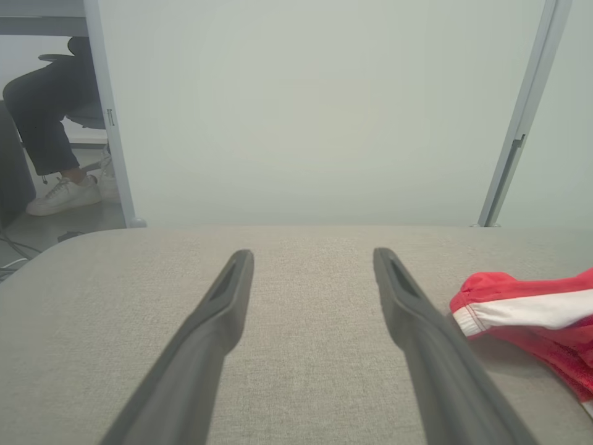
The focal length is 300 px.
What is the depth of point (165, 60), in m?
0.633
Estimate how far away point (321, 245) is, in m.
0.430
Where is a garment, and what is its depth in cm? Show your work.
Position in the image: (54, 90)
Edges: (45, 67), (69, 168)
Apparent span = √((69 - 45)² + (168 - 67)²) = 104 px
Physical span ≈ 41.6 cm
Distance from the camera = focal length · physical span / apparent span = 300 · 41.6 / 104 = 120.0 cm
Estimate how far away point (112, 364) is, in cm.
23.8
